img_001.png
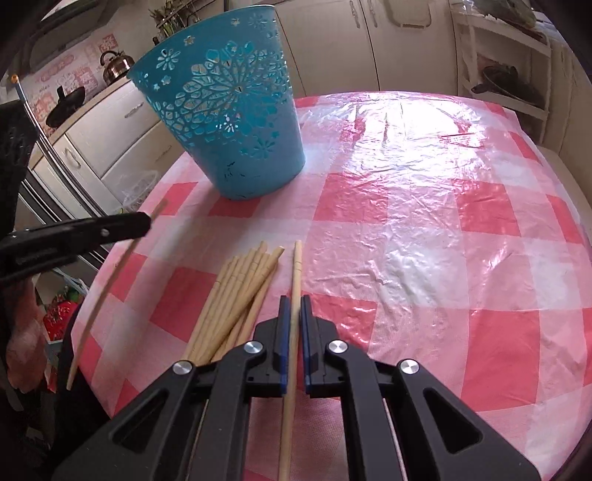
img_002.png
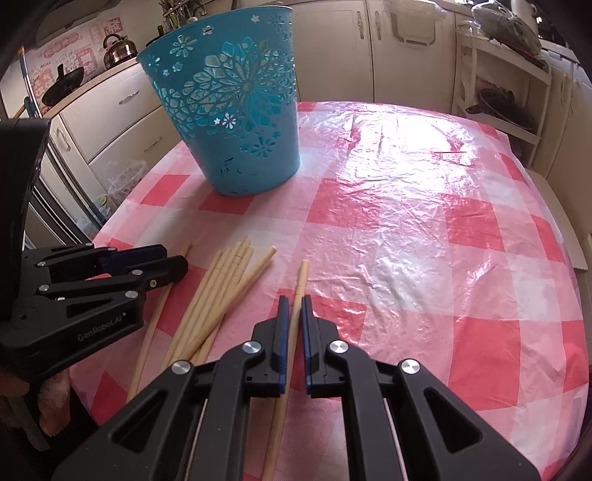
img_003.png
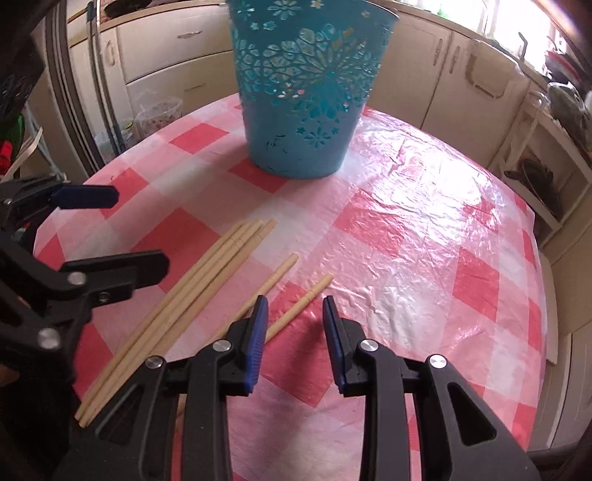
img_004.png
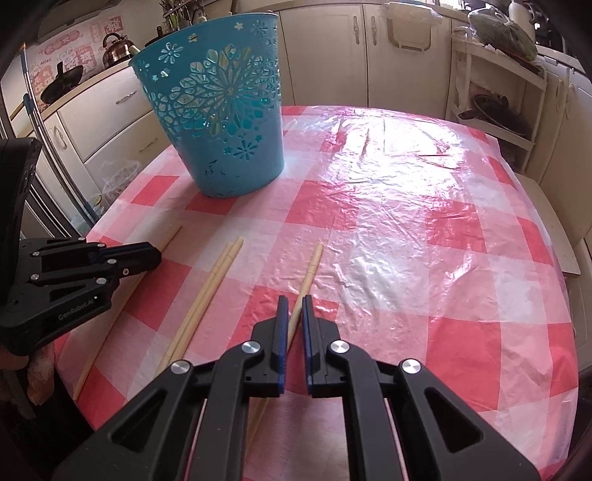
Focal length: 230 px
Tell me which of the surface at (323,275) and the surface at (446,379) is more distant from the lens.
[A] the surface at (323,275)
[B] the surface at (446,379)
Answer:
[A] the surface at (323,275)
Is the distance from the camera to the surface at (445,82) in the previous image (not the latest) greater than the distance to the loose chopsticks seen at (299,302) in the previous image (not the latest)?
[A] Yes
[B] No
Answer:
[A] Yes
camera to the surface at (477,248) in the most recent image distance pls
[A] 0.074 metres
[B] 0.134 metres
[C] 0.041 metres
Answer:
[B] 0.134 metres
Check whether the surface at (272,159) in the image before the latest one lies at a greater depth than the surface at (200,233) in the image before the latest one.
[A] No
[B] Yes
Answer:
[B] Yes
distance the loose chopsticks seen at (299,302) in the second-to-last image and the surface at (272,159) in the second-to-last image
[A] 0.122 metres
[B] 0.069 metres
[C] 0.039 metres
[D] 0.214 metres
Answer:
[A] 0.122 metres
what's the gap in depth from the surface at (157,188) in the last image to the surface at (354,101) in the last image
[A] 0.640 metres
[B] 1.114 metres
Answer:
[A] 0.640 metres
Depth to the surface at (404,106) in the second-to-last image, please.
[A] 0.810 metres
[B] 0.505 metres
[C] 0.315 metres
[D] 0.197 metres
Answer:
[A] 0.810 metres
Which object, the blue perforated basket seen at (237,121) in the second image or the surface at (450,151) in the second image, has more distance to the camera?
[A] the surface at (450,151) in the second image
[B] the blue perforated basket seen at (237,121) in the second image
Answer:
[A] the surface at (450,151) in the second image
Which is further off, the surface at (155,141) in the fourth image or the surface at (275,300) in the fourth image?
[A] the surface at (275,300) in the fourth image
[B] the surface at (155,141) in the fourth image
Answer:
[B] the surface at (155,141) in the fourth image
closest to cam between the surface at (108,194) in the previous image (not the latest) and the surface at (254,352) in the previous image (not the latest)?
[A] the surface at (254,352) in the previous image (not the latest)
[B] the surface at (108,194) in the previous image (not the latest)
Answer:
[A] the surface at (254,352) in the previous image (not the latest)
